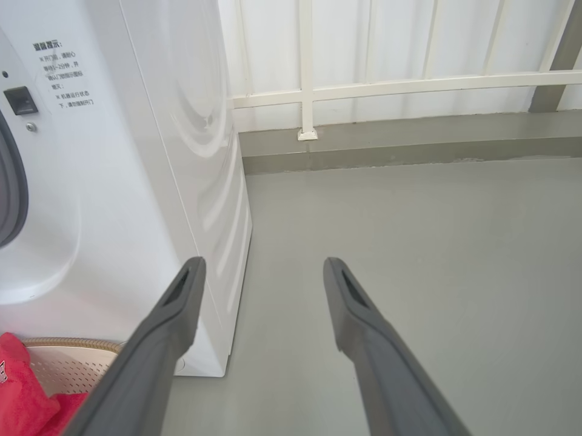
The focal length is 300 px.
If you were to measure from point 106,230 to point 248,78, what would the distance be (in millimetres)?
1061

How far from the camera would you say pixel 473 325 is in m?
0.610

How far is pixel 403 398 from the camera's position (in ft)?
0.202

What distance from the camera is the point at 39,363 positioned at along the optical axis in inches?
17.08

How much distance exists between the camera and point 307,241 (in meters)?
0.851

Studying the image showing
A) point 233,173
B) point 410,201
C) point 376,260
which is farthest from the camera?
point 410,201

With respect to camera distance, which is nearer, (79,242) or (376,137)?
(79,242)

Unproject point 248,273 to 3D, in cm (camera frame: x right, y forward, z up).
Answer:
(-11.1, 75.2, -14.4)

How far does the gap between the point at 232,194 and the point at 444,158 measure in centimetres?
88.7

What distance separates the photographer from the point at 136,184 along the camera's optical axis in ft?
0.916

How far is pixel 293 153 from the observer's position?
1.174 meters

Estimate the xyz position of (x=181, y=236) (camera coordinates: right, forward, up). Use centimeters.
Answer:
(-13.4, 35.0, -2.3)

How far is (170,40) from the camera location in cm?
34.7

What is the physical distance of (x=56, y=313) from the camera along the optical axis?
0.389m

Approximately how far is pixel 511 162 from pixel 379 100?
55.3 centimetres

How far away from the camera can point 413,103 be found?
4.500ft

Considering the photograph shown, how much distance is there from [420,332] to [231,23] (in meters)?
1.171

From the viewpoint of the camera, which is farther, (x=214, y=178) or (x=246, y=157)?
(x=246, y=157)

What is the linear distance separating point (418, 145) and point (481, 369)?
0.827 metres

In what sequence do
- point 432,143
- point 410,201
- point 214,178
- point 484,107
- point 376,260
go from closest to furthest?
1. point 214,178
2. point 376,260
3. point 410,201
4. point 432,143
5. point 484,107

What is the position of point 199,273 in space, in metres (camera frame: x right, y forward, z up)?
(-0.032, 0.100, -0.019)

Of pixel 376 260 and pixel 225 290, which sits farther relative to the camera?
pixel 376 260

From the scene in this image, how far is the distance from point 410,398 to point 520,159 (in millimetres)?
1405
